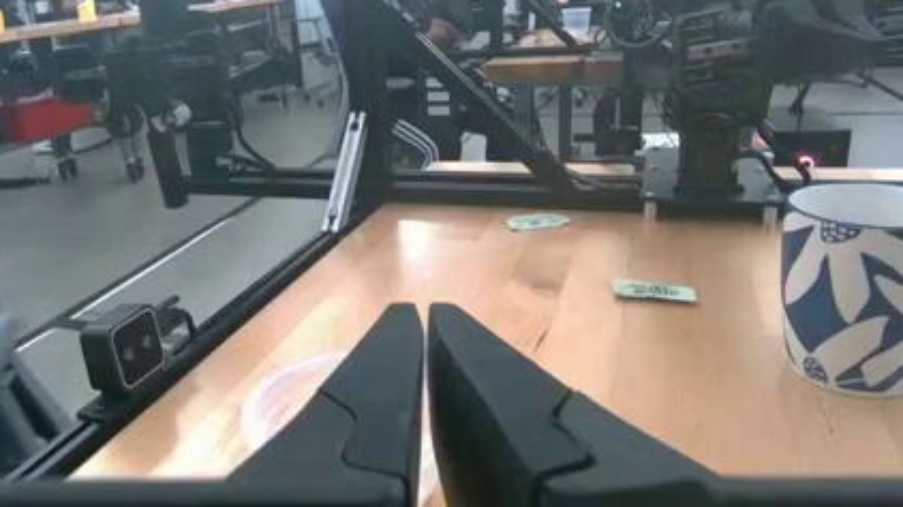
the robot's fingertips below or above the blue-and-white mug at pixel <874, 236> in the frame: Below.
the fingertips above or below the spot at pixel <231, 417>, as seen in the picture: Above.
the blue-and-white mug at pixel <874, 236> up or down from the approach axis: Down.
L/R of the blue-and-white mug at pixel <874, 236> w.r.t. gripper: Right.
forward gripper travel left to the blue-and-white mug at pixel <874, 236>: 237mm.
